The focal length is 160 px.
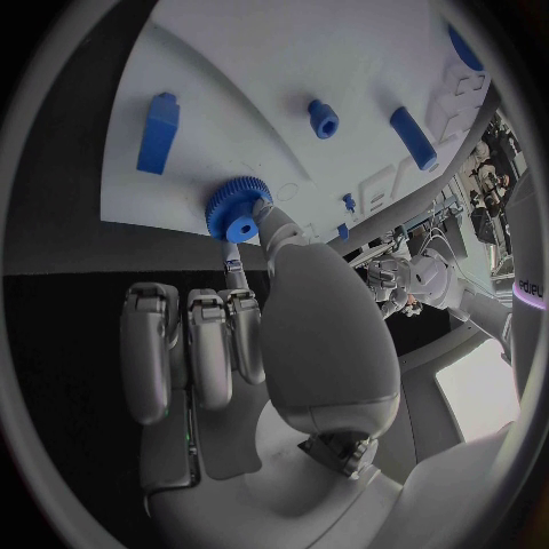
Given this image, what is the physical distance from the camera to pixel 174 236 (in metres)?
0.146

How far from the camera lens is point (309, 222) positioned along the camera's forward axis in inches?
8.69

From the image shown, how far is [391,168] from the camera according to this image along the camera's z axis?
5.46 inches

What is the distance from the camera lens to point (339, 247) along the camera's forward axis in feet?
1.511

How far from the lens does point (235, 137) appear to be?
0.252ft

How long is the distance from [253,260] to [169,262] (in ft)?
0.522

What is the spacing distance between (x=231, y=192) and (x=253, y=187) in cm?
1.7

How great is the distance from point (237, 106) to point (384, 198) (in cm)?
25.3

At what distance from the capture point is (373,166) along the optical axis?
0.427ft

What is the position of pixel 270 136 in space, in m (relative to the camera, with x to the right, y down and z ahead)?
(0.000, -0.070, 0.084)

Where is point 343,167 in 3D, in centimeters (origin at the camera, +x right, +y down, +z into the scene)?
(6.7, -7.8, 12.0)

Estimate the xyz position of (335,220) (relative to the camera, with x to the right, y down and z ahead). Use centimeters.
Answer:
(11.4, -7.5, 25.0)

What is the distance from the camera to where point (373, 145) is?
0.317 feet

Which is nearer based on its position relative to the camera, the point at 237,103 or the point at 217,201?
the point at 237,103

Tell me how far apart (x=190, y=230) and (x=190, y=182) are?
0.052 meters

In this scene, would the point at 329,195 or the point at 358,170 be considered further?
the point at 329,195

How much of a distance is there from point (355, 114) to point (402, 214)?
0.492m

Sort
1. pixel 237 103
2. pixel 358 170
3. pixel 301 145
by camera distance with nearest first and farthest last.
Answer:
pixel 237 103 < pixel 301 145 < pixel 358 170

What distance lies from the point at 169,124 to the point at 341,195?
19.2 cm

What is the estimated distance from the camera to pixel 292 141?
0.257 feet

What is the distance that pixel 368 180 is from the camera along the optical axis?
15.7 centimetres

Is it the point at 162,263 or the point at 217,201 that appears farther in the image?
the point at 162,263

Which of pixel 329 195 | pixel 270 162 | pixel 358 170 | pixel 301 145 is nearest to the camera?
pixel 301 145
